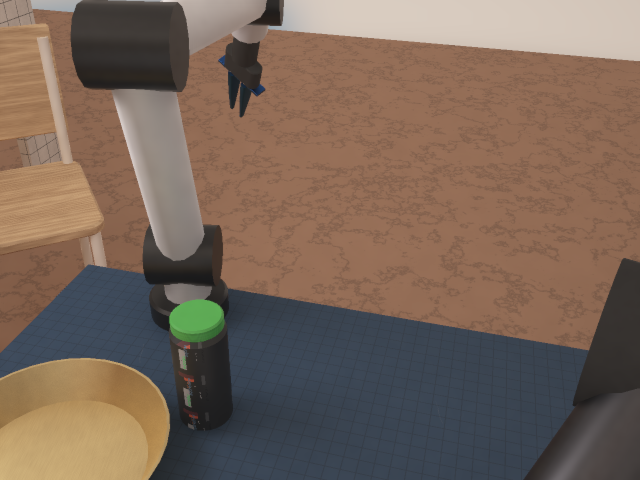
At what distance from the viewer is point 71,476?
26.33 inches

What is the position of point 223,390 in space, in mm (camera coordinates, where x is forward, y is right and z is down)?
(705, -105, 163)

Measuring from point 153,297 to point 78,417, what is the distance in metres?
0.19

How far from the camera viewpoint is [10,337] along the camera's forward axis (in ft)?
6.33

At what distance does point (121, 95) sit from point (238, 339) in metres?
0.37

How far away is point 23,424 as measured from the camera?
726mm

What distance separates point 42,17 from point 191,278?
16.772ft

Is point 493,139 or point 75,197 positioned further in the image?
point 493,139

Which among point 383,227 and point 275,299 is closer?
point 275,299

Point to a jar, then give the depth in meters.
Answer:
(201, 364), 0.669 meters

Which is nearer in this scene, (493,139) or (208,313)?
(208,313)

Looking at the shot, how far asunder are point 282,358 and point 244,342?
0.195 ft

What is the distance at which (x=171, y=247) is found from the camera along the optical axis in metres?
0.80

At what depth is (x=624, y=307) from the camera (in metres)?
0.31

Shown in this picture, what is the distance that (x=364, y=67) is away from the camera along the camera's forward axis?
421.7 centimetres

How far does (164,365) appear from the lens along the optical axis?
0.81m

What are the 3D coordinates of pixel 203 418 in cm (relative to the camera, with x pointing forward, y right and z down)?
(71.0, -12.7, 19.5)

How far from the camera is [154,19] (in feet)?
1.89
